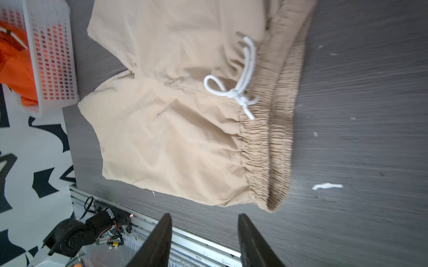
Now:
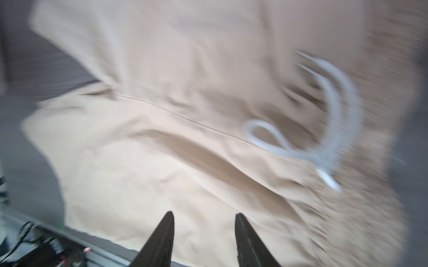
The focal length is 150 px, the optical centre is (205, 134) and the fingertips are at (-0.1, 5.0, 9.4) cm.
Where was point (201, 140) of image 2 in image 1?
[182, 99]
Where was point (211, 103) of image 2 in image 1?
[189, 73]
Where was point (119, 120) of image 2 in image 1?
[138, 95]
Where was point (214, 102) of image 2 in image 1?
[191, 73]
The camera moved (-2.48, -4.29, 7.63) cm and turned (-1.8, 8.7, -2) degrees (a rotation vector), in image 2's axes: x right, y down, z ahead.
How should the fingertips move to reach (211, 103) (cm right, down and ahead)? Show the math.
Same point in image 1: (189, 73)
Lens distortion: small, but non-square pixels can throw off triangulation
Depth ≈ 19.1 cm
Right of the camera ≈ 0.8 cm
Down from the camera ≈ -3.8 cm
Offset = (right, down, depth) − fingertips = (0.8, -3.8, 19.1) − (-0.1, 5.0, 9.4) = (0.9, -8.8, 9.7) cm
Between the fingers? no
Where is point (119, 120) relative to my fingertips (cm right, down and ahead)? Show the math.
Same point in image 1: (138, 95)
Lens distortion: small, but non-square pixels can throw off triangulation
Depth ≈ 24.7 cm
Right of the camera ≈ -14.0 cm
Down from the camera ≈ -2.2 cm
Offset = (right, down, depth) − fingertips = (-14.0, -2.2, 24.7) − (-0.1, 5.0, 9.4) = (-13.9, -7.2, 15.3) cm
Between the fingers? no
